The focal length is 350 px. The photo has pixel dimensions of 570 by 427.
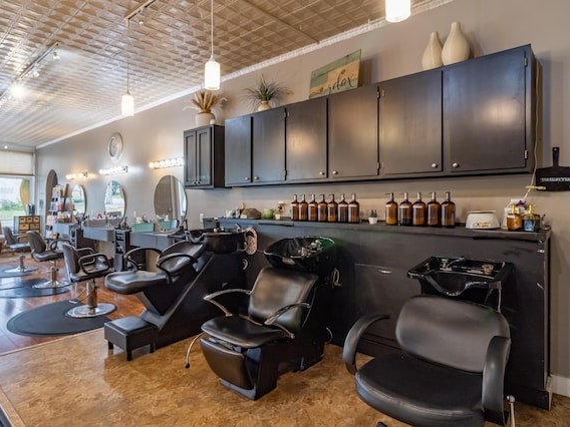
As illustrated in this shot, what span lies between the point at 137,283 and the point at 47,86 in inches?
161

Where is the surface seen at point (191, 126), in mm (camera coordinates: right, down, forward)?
(-1422, -1321, 5380)

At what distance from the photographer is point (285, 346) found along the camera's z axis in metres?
2.61

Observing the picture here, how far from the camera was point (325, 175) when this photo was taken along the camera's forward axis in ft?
11.1

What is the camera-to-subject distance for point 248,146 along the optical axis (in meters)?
4.09

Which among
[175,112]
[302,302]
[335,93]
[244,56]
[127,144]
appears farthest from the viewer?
[127,144]

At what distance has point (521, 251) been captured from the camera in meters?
2.25

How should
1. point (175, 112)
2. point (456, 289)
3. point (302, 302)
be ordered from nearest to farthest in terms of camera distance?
point (456, 289), point (302, 302), point (175, 112)

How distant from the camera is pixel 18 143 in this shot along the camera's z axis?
10.0 meters

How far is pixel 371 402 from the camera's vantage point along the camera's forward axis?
1659 mm

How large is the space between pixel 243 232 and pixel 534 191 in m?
2.76

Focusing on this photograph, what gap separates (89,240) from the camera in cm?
762

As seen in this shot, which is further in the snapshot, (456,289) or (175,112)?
(175,112)

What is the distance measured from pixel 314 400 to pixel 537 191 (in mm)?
2172

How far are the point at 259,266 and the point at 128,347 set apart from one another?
57.7 inches

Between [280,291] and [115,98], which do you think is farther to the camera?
[115,98]

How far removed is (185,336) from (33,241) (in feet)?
12.3

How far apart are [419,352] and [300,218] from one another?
6.26ft

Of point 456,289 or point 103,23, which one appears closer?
point 456,289

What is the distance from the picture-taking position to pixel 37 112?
272 inches

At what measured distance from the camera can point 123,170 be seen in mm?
6915

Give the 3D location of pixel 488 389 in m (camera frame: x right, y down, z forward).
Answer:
(0.84, 0.73, 1.43)

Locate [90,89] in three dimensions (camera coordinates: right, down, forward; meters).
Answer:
(-3.01, -1.92, 5.53)
